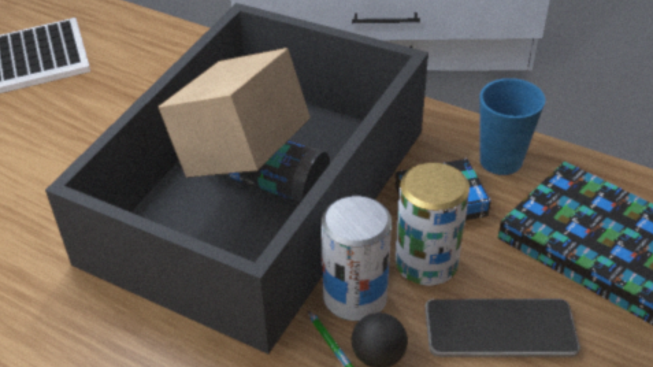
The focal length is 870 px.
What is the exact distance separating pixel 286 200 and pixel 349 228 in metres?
0.209

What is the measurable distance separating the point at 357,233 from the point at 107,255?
273mm

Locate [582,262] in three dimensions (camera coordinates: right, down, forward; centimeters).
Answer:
(25.8, 8.1, 91.9)

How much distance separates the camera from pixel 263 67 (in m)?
0.904

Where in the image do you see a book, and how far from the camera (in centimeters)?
[609, 241], 93.9 centimeters

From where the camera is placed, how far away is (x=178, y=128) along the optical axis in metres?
0.898

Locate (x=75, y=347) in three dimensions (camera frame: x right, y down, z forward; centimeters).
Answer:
(-26.0, 17.0, 87.8)

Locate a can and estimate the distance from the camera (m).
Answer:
(355, 256), 0.827 m

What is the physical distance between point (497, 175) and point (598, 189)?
0.375 feet

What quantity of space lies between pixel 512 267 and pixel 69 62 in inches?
26.57

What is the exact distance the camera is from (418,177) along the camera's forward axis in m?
0.877

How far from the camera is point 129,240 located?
0.859 m

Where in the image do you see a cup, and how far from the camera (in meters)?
(505, 130), 0.997 meters

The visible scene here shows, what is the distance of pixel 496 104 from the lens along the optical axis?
3.431ft

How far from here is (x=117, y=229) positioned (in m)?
0.857

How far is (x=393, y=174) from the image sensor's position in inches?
41.66

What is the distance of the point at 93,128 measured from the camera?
1.134m
